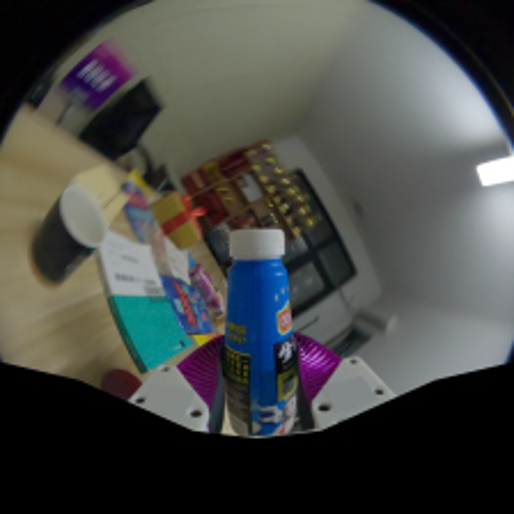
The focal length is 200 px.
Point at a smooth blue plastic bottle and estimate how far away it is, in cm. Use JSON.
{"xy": [258, 322], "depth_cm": 10.2}
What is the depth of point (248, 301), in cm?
10.4
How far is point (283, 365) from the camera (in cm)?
10.4
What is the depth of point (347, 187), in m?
3.023
